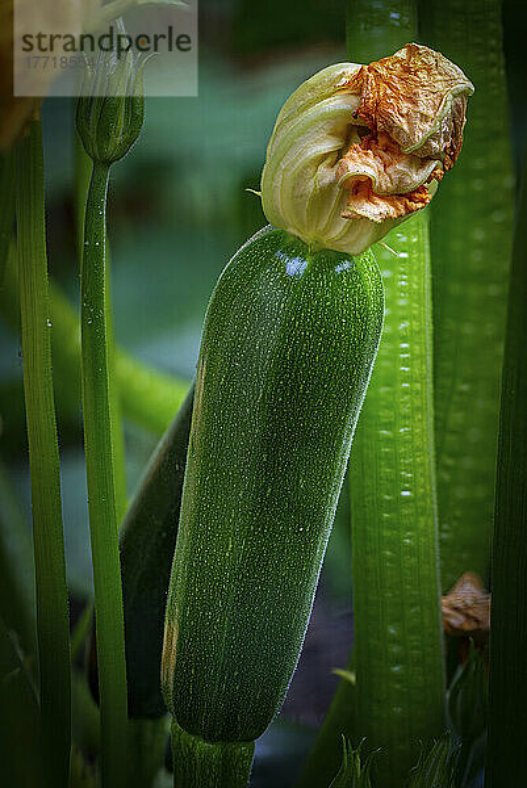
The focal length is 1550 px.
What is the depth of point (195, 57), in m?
0.509
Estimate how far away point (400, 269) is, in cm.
52.2
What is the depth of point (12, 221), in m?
0.506
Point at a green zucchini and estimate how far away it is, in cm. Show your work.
Location: (264, 476)
Endpoints: (209, 783), (308, 247)
Apparent size = sqrt((308 - 209)^2 + (783 - 247)^2) = 545 px
Physical size ≈ 17.0 cm
Distance from the camera = focal length * physical size / apparent size = 1550 * 17.0 / 545 = 48.3 cm
